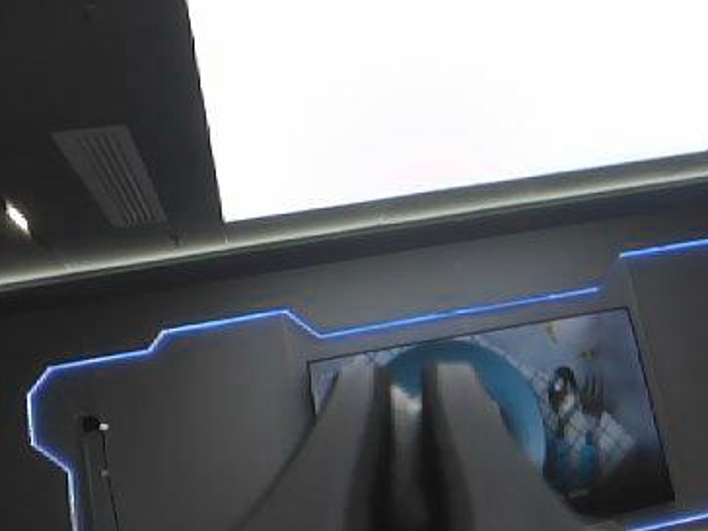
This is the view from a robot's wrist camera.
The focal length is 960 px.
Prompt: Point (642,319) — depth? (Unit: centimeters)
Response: 608.8 centimeters or so.

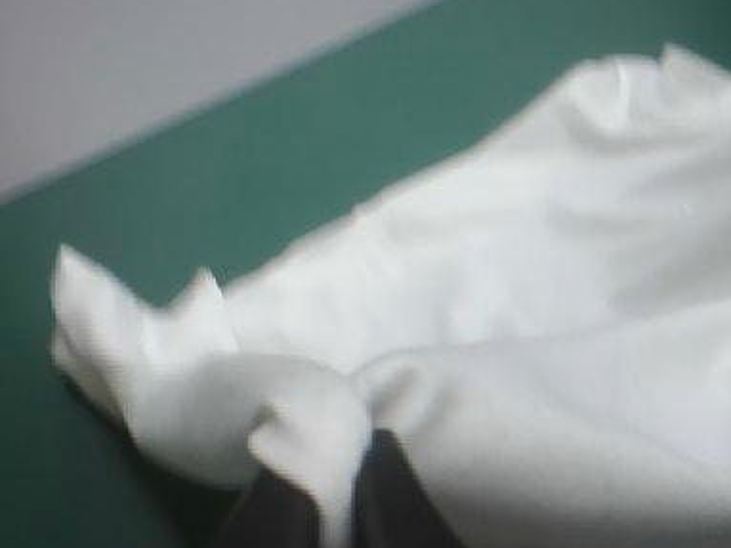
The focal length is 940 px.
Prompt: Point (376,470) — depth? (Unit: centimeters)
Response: 10.3 centimeters or so.

